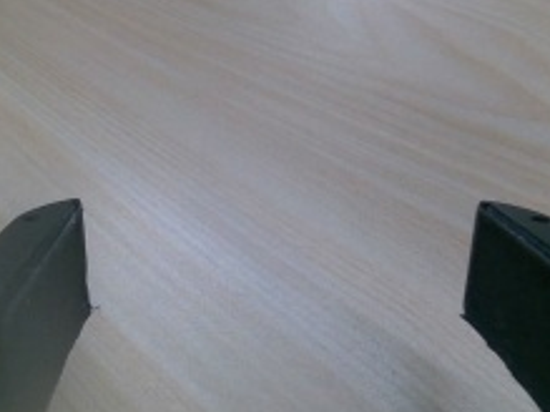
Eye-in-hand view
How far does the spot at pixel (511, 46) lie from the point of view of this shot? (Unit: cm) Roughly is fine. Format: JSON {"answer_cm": 19}
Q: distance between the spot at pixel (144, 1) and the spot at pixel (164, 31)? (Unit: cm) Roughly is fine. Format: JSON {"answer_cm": 2}
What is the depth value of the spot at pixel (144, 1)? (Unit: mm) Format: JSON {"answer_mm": 229}
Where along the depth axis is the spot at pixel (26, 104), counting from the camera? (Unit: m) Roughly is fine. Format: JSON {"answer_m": 0.20}
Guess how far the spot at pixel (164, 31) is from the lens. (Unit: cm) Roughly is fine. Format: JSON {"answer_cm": 22}
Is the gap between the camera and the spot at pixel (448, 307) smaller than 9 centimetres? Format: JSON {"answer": false}
